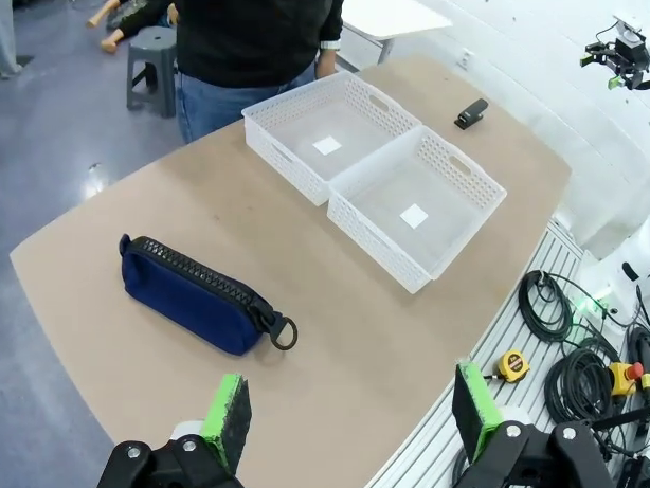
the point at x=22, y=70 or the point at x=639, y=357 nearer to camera The point at x=639, y=357
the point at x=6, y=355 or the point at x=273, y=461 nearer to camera The point at x=273, y=461
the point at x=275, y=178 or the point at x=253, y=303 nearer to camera The point at x=253, y=303
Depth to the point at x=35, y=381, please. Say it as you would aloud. One thousand seventy-five millimetres
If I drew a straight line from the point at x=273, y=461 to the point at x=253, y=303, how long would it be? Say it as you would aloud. One hundred ninety-eight millimetres
